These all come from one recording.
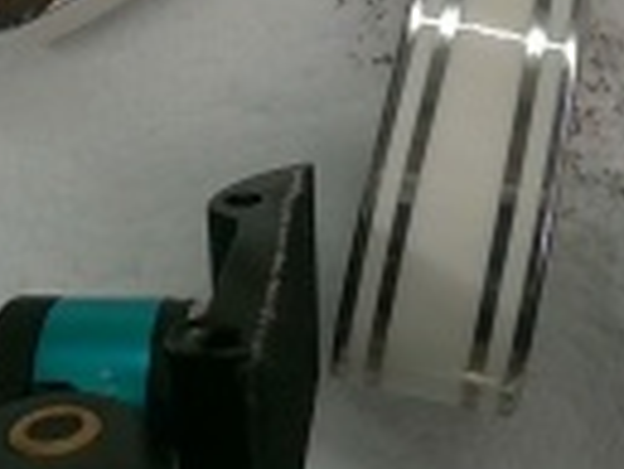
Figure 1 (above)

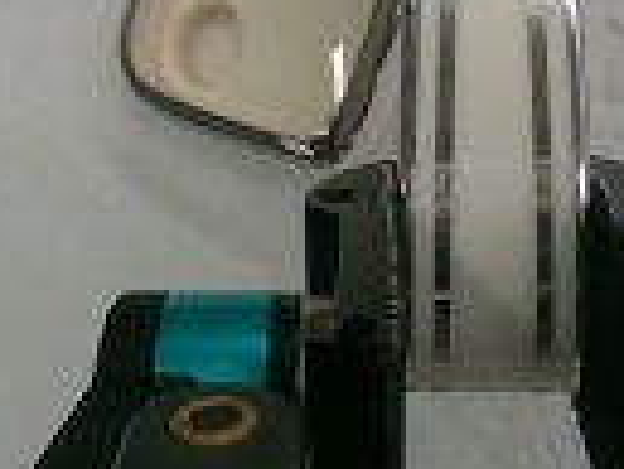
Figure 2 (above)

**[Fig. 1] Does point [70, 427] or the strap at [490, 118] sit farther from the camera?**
The strap at [490, 118]

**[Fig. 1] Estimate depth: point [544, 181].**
3.9 inches

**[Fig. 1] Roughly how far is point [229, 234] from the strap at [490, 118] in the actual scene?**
1.2 inches

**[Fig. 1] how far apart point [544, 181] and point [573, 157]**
0.5 inches

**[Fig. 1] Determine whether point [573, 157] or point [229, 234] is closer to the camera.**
Point [229, 234]

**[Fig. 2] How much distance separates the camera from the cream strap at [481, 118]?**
3.5 inches

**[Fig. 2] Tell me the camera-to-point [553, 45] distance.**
3.6 inches

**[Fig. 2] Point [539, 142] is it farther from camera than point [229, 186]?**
No

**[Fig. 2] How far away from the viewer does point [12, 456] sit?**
6.0 inches

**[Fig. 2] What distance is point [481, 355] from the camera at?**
3.4 inches

